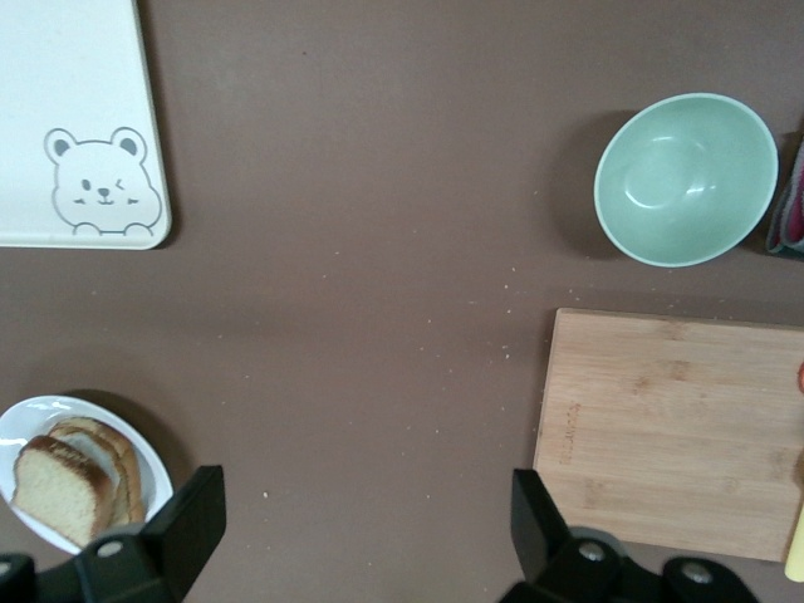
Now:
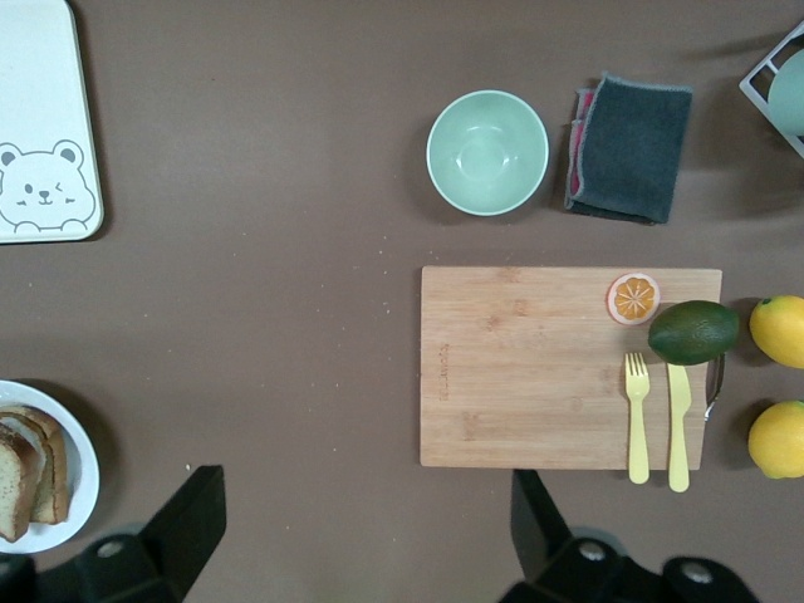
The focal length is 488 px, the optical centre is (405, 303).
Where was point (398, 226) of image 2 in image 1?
[532, 257]
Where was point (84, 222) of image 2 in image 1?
[150, 228]
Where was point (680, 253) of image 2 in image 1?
out of view
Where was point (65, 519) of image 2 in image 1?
hidden
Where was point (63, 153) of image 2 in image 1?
[123, 144]
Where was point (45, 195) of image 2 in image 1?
[105, 193]
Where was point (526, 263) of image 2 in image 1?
[695, 314]
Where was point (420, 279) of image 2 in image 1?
[552, 323]
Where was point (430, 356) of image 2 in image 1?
[555, 414]
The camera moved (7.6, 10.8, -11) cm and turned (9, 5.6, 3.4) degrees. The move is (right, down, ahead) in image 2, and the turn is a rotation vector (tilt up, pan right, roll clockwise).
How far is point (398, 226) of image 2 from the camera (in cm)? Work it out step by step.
Match in image 1: (532, 257)
Lens distortion: small
With the camera's turn undone = (532, 257) rotated by (-9, -5.6, -3.4) degrees = (481, 328)
Parallax in y = 328 − 226 = 102 px
Pixels from centre = 328 − 303 = 25 px
Depth = (focal length × move down − pixels from centre × move ahead) ÷ parallax = (488 × 10.8 − 25 × (-11)) ÷ 102 = (5270.4 − (-275)) ÷ 102 = 5545.4 ÷ 102 = 54.4 cm
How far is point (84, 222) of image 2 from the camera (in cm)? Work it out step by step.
Match in image 1: (150, 228)
Lens distortion: small
With the camera's turn undone = (150, 228) rotated by (-9, -5.6, -3.4) degrees = (87, 321)
Parallax in y = 321 − 222 = 99 px
Pixels from centre = 321 − 303 = 18 px
Depth = (focal length × move down − pixels from centre × move ahead) ÷ parallax = (488 × 10.8 − 18 × (-11)) ÷ 99 = (5270.4 − (-198)) ÷ 99 = 5468.4 ÷ 99 = 55.2 cm
